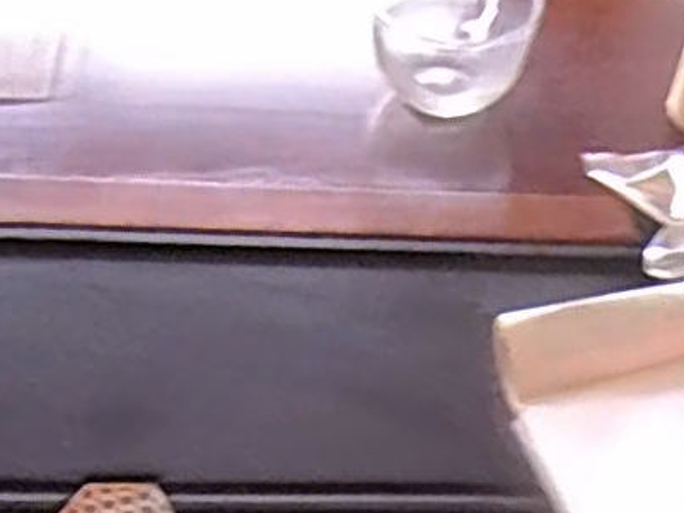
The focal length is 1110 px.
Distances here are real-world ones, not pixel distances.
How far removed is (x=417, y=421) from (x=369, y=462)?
32 mm

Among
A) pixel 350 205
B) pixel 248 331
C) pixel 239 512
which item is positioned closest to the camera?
pixel 239 512

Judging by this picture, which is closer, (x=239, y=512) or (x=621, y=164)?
(x=239, y=512)

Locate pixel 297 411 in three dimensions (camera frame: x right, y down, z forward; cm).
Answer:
(-2.2, 7.9, 56.2)

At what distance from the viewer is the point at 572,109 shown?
28.87 inches

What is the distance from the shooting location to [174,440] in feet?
1.822

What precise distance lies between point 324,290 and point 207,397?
0.091 metres

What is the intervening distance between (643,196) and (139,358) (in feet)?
0.978

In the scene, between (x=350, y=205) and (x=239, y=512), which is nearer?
(x=239, y=512)

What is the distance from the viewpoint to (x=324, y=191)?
2.200ft

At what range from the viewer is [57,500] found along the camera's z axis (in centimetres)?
53.0

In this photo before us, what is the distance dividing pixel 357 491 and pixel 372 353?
7.9 cm

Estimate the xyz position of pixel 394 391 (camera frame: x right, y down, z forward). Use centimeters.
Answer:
(2.7, 6.9, 56.5)

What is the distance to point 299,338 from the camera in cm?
58.9

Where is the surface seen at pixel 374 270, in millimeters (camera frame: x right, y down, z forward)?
(19, 8, 628)

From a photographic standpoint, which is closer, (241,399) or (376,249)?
(241,399)

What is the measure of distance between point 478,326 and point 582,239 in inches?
3.83

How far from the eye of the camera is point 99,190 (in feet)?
2.111

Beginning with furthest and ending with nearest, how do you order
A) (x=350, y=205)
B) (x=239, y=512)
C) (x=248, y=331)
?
(x=350, y=205), (x=248, y=331), (x=239, y=512)

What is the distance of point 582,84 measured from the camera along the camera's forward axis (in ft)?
2.451

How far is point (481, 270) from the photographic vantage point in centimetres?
63.6

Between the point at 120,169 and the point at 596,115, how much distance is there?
0.311 metres

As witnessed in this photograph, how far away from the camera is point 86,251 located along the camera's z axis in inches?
24.87
